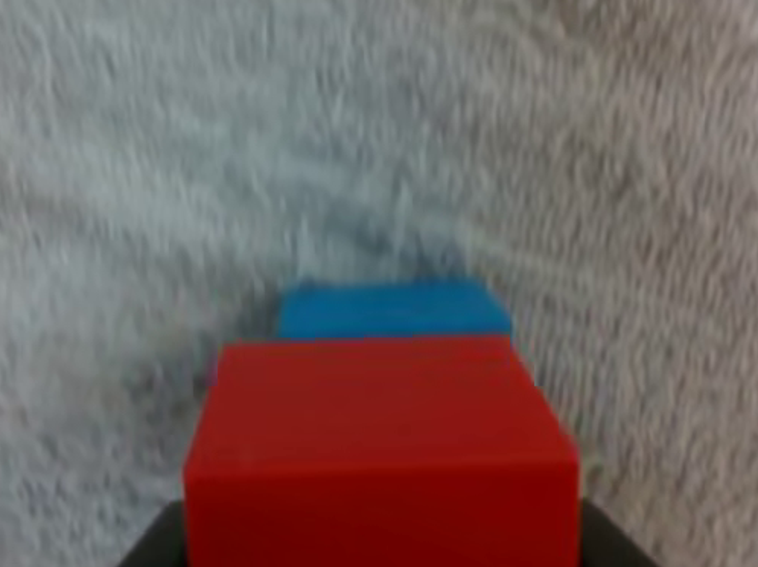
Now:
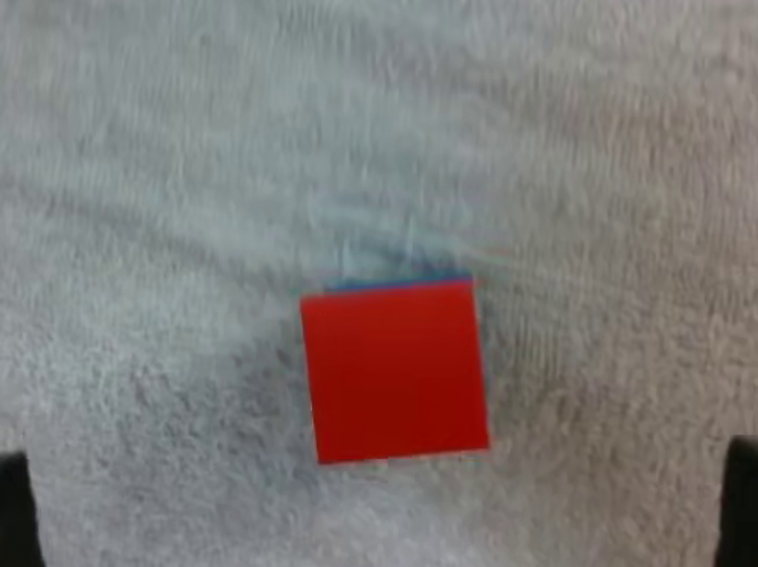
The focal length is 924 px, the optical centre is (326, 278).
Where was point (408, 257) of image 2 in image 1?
[396, 248]
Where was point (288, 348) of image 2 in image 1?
[210, 367]
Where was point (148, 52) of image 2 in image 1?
out of view
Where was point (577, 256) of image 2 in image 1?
[641, 257]
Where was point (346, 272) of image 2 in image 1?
[302, 266]
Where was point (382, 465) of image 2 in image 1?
hidden
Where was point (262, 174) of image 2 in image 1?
[179, 104]
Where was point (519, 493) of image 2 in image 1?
out of view
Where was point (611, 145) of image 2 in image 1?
[712, 95]
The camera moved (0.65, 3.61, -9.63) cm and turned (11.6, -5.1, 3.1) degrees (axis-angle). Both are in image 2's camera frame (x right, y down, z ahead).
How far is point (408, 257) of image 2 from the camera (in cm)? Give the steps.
Match in image 1: (396, 248)
Lens distortion: small
Without the rotation = (396, 248) rotated by (-11.6, 5.1, -3.1) degrees = (485, 431)
Disparity in y = 431 - 257 = 174 px
Pixels from centre = 431 - 278 = 153 px
Depth = (focal length * move down - pixels from centre * move ahead) / disparity = (924 * 3.61 - 153 * (-9.63)) / 174 = (3335.64 - (-1473.39)) / 174 = 4809.03 / 174 = 27.6 cm
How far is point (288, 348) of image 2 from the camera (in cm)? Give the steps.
Match in image 1: (210, 367)
Lens distortion: small
Without the rotation = (210, 367) rotated by (-11.6, 5.1, -3.1) degrees = (300, 565)
Disparity in y = 565 - 348 = 217 px
Pixels from centre = 565 - 278 = 287 px
Depth = (focal length * move down - pixels from centre * move ahead) / disparity = (924 * 3.61 - 287 * (-9.63)) / 217 = (3335.64 - (-2763.81)) / 217 = 6099.45 / 217 = 28.1 cm
